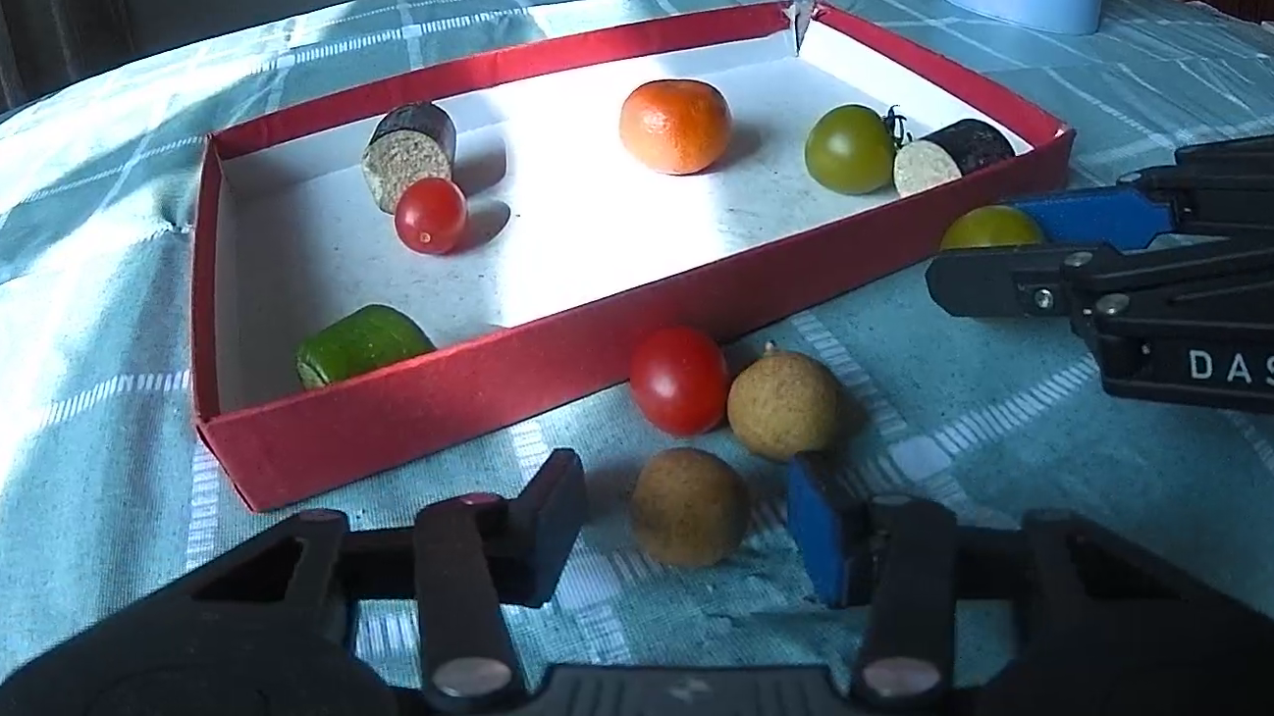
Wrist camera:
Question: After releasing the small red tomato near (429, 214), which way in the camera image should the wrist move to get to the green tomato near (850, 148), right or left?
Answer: right

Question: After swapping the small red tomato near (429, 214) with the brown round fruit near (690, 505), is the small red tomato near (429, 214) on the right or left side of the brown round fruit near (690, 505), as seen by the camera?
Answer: right

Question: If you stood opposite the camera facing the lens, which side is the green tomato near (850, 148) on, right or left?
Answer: left

